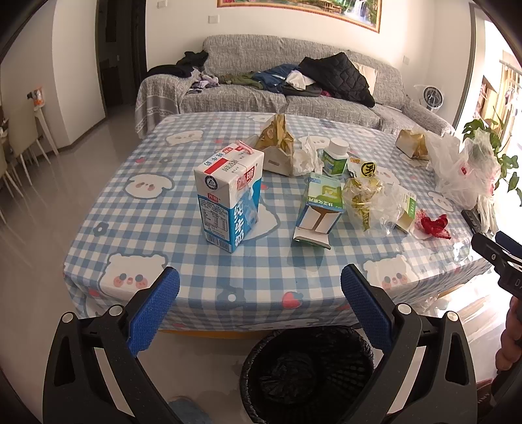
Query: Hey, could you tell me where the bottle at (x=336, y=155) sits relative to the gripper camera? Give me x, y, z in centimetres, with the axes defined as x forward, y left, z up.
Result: (34.2, -14.2, 10.9)
